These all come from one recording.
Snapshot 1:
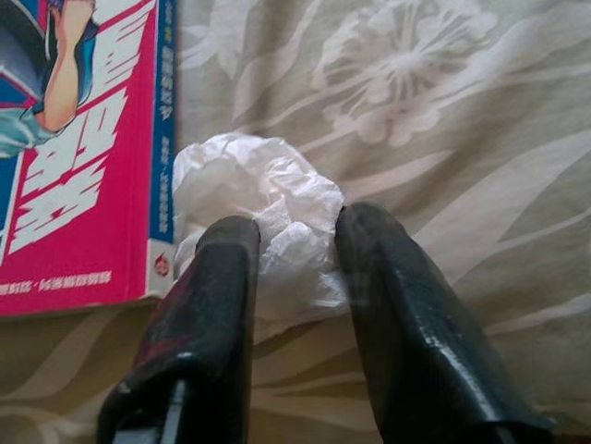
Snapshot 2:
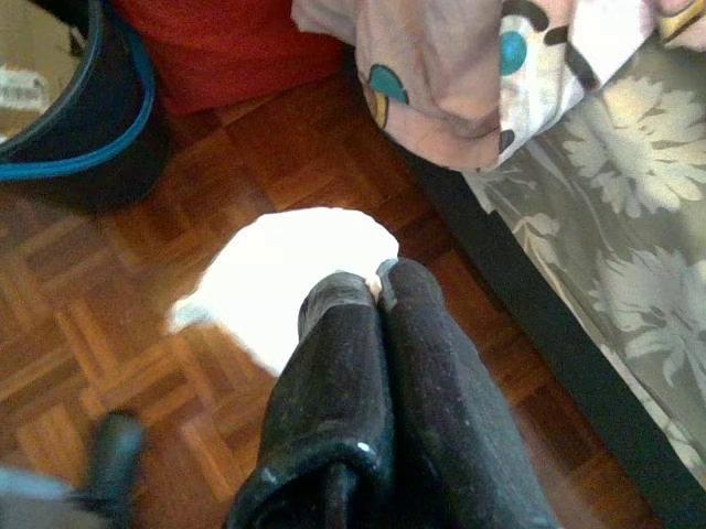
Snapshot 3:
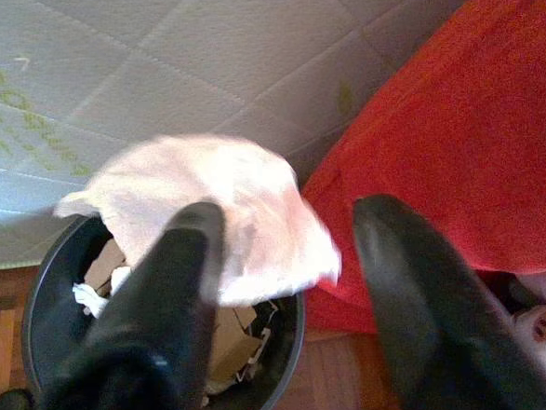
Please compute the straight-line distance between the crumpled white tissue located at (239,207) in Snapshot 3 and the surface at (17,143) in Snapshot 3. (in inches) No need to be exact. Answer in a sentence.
A straight line from the crumpled white tissue located at (239,207) in Snapshot 3 to the surface at (17,143) in Snapshot 3 would be 11 in long.
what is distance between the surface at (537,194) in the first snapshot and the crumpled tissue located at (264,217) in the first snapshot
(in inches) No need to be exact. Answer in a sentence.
Taking depth into account, the surface at (537,194) in the first snapshot and the crumpled tissue located at (264,217) in the first snapshot are 3 in apart.
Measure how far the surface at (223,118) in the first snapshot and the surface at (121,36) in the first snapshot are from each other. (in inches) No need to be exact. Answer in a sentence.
A string stretched from the surface at (223,118) in the first snapshot to the surface at (121,36) in the first snapshot would measure 2 in.
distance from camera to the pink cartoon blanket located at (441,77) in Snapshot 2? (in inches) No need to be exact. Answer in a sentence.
Measured from the camera, the pink cartoon blanket located at (441,77) in Snapshot 2 is 13 in away.
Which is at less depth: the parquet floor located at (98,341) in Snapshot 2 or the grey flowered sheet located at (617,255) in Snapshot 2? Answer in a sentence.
Measured from the camera, the closer of the parquet floor located at (98,341) in Snapshot 2 and the grey flowered sheet located at (617,255) in Snapshot 2 is the grey flowered sheet.
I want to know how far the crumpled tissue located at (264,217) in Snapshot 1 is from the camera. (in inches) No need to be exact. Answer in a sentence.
The crumpled tissue located at (264,217) in Snapshot 1 is at a depth of 4 in.
